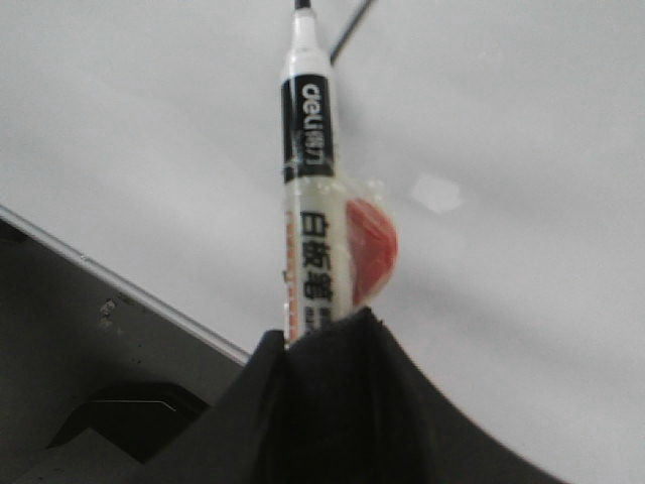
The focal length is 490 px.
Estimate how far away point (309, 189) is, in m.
0.116
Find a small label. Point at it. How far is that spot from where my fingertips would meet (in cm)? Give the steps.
Where the fingertips would meet: pixel (329, 365), depth ≈ 11.7 cm
Small label: pixel (305, 93), depth ≈ 12.3 cm
Forward = object depth − fingertip depth = 12.3 − 11.7 = 0.6 cm
Right of the fingertips ≈ -0.6 cm
Down from the fingertips ≈ -6.6 cm
Straight-line distance = √(forward² + right² + down²) = √(0.6² + (-0.6)² + (-6.6)²) = 6.7 cm
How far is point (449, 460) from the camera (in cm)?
6.5
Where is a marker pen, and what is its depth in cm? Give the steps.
Position in the image: (318, 259)
Opposite edges: (284, 171), (337, 169)
Span in the image = √((337 − 284)² + (171 − 169)²) = 53 px
True span ≈ 1.3 cm
Depth = focal length × true span / span in the image = 490 × 1.3 / 53 = 12.0 cm
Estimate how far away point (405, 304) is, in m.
0.245
